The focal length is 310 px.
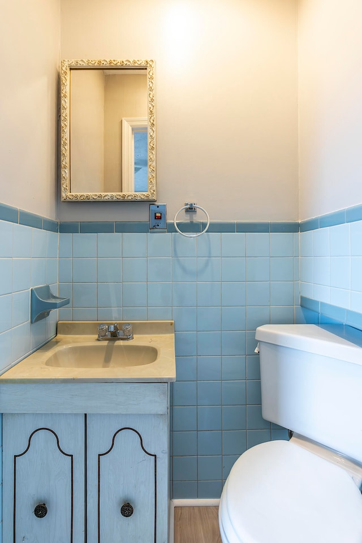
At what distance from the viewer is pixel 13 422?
3.17ft

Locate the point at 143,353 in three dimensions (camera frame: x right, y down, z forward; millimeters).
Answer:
(-162, 352, 1325)

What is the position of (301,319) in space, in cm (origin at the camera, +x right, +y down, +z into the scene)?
(58, 23, 149)

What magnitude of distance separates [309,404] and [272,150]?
1.13 meters

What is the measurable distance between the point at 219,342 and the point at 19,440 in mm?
885

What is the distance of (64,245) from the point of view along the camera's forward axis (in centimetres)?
146

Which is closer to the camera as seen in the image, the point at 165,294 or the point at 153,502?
the point at 153,502

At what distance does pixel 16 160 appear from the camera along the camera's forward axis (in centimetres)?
108

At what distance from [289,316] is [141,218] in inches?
33.8

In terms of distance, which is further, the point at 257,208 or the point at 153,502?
the point at 257,208

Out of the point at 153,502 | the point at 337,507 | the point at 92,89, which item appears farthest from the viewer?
the point at 92,89

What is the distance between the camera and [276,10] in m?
1.47

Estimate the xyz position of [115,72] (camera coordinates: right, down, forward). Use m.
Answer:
(-0.30, -0.93, 1.43)

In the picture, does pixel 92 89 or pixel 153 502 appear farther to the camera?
pixel 92 89

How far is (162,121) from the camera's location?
1.47m

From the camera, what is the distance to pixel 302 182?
1467mm

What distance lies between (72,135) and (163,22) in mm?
688

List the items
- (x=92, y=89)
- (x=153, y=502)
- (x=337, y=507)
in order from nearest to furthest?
(x=337, y=507) → (x=153, y=502) → (x=92, y=89)

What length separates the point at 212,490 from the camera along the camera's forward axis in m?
1.47

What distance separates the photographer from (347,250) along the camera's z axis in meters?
1.13

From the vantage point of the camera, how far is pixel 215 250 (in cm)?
148

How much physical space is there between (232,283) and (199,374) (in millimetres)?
465

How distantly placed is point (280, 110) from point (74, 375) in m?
1.47
